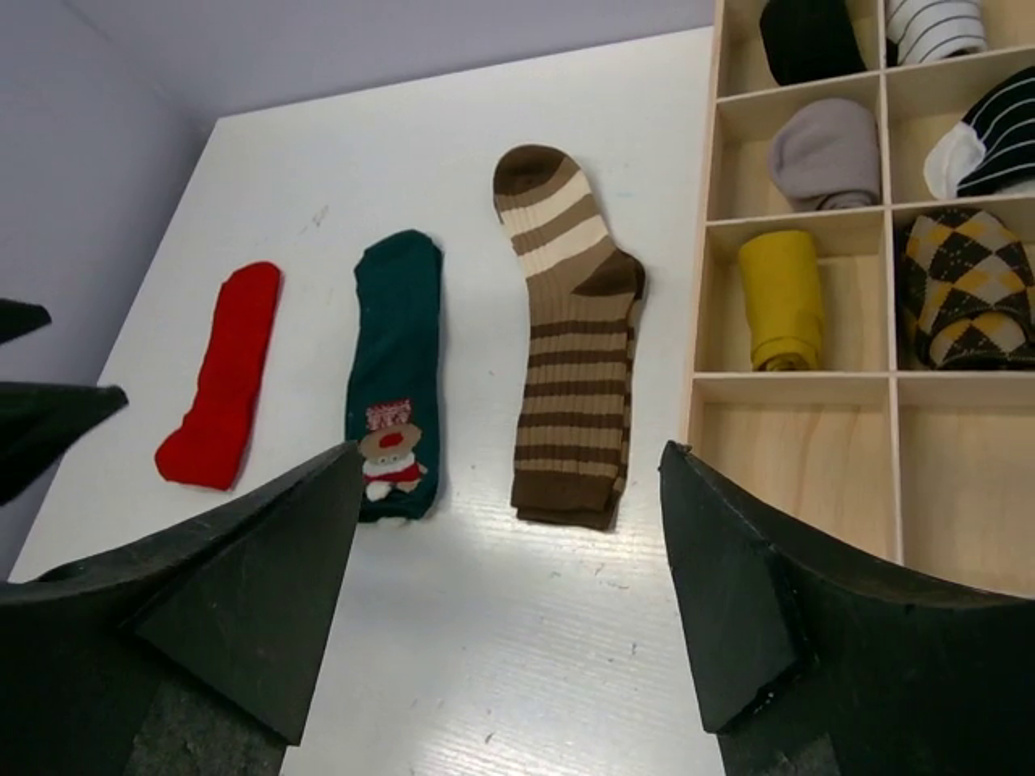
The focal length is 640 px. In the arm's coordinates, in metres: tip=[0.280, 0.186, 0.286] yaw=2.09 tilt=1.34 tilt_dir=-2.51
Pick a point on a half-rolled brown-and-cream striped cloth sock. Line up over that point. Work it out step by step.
Half-rolled brown-and-cream striped cloth sock: pixel (584, 282)
Spot straight below the gripper: (711, 596)
Error right in the picture ≈ -0.067 m
Error up in the picture ≈ 0.231 m
Picture right, in the arm's axes = (cos(yaw), sin(yaw)) = (cos(2.09), sin(2.09)) = (-0.496, 0.868)
Picture up, in the arm's axes = (-sin(yaw), cos(yaw)) = (-0.868, -0.496)
Move = error right * picture right + error up * picture up = -0.067 * (-0.496, 0.868) + 0.231 * (-0.868, -0.496) = (-0.167, -0.173) m
Goal = tip + move = (0.280, 0.186) + (-0.167, -0.173) = (0.113, 0.013) m
Distance to move = sqrt((-0.167)^2 + (-0.173)^2) = 0.240 m
Lined up to begin with (within 0.02 m)? 0.240 >= 0.02, so no
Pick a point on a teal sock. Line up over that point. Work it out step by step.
Teal sock: pixel (393, 380)
Spot straight below the gripper: (711, 596)
Error right in the picture ≈ -0.230 m
Error up in the picture ≈ 0.174 m
Picture right, in the arm's axes = (cos(yaw), sin(yaw)) = (cos(2.09), sin(2.09)) = (-0.496, 0.868)
Picture up, in the arm's axes = (-sin(yaw), cos(yaw)) = (-0.868, -0.496)
Move = error right * picture right + error up * picture up = -0.230 * (-0.496, 0.868) + 0.174 * (-0.868, -0.496) = (-0.037, -0.286) m
Goal = tip + move = (0.280, 0.186) + (-0.037, -0.286) = (0.243, -0.100) m
Distance to move = sqrt((-0.037)^2 + (-0.286)^2) = 0.288 m
Lined up to begin with (within 0.02 m)? 0.288 >= 0.02, so no
